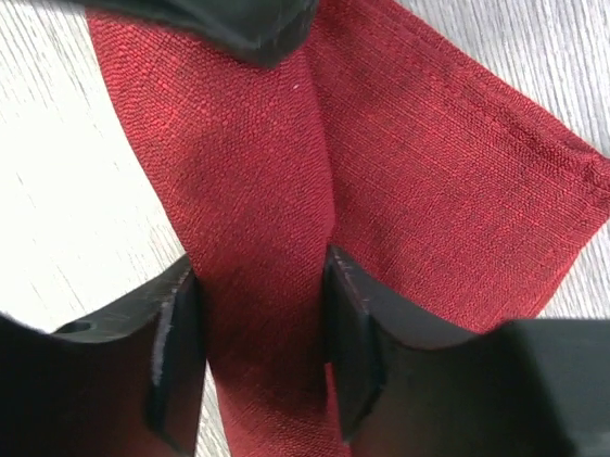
Check whether the end effector's approach axis comes within 30 millimeters of the cloth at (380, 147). Return JSON. -> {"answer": false}
Find the depth of the cloth. Report lengths in millimetres. Return JSON. -> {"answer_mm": 144}
